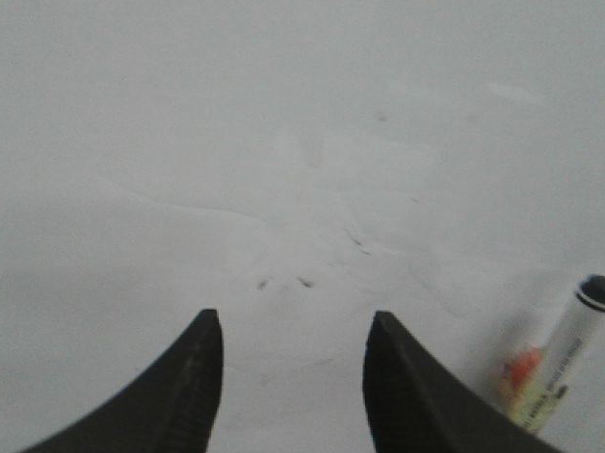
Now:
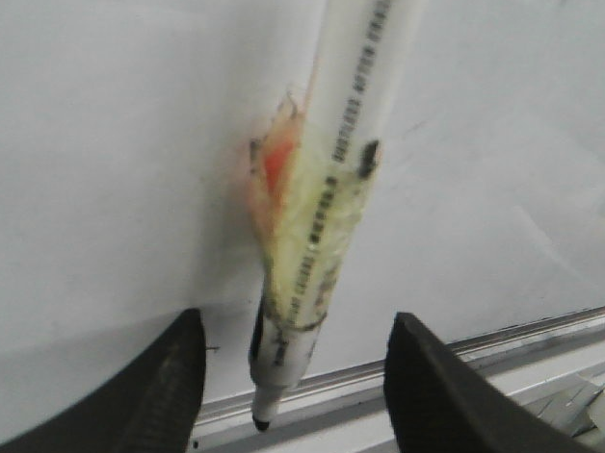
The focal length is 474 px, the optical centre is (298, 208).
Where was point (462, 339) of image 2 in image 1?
out of view
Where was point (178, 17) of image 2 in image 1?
[488, 319]
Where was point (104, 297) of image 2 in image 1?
hidden
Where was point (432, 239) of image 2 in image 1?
[593, 412]
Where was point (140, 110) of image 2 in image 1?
[463, 346]
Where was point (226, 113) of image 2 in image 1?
[496, 348]
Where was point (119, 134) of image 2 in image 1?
[452, 353]
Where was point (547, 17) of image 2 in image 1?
out of view
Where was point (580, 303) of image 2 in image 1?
out of view
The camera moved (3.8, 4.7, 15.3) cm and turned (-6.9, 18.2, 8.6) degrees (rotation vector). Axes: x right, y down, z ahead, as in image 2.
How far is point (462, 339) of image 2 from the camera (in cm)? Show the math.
Match in image 1: out of view, so can't triangulate
Depth by eye ≈ 20.5 cm
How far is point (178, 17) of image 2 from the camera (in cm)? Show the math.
Match in image 1: (488, 319)
Lens distortion: small
With the camera's turn undone = (488, 319) rotated by (6.9, -18.2, -8.6) degrees = (336, 238)
Shift in y = 238 − 17 = 221 px
Pixels from centre = 238 − 208 = 30 px
Depth = (focal length × move down − pixels from centre × move ahead) / shift = (474 × 4.7 − 30 × 15.3) / 221 = (2227.8 − 459) / 221 = 1768.8 / 221 = 8.0 cm
